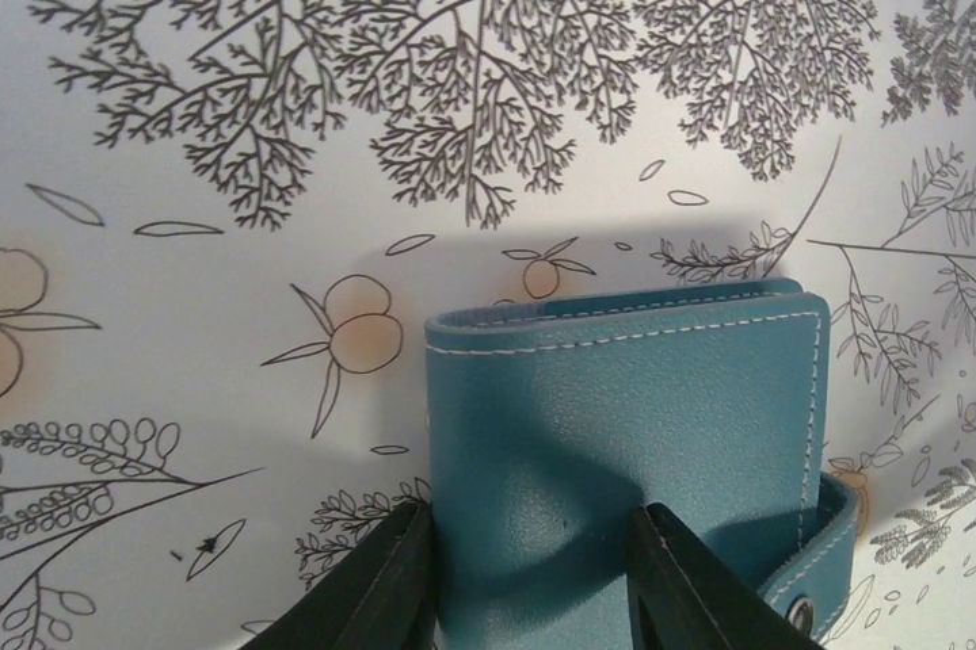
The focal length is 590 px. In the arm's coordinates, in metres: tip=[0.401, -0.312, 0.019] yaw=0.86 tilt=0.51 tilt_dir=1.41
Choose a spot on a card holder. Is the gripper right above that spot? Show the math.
Card holder: pixel (622, 400)
Going straight down, the gripper lands at: (534, 535)
Offset right in the image ≈ 0.011 m
Offset up in the image ≈ 0.024 m
Image right, in the arm's axes = (cos(yaw), sin(yaw)) = (cos(0.86), sin(0.86)) = (0.652, 0.758)
Image up, in the arm's axes = (-sin(yaw), cos(yaw)) = (-0.758, 0.652)
Move = offset right · image right + offset up · image up = 0.011 · (0.652, 0.758) + 0.024 · (-0.758, 0.652) = (-0.011, 0.024) m
Goal = tip + move = (0.401, -0.312) + (-0.011, 0.024) = (0.390, -0.288) m
Length of the move = √((-0.011)² + 0.024²) = 0.026 m
Lined up (within 0.02 m)? 0.026 ≥ 0.02, so no
